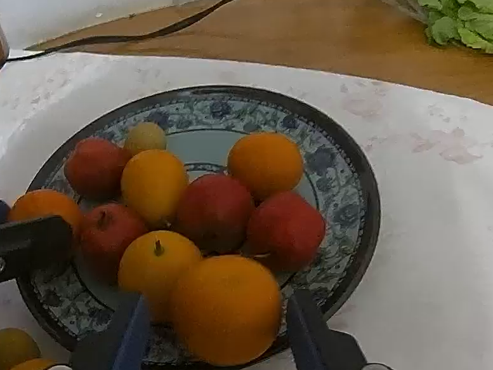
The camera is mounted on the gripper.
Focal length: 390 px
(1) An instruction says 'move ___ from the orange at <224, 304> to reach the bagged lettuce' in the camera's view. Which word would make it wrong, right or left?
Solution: left
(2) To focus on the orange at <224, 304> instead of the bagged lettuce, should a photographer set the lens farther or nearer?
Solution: nearer
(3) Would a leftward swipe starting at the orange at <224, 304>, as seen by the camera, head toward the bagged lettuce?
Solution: no
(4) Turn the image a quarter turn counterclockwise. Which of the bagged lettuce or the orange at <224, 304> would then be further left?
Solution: the bagged lettuce
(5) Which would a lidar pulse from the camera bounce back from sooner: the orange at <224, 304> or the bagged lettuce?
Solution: the orange
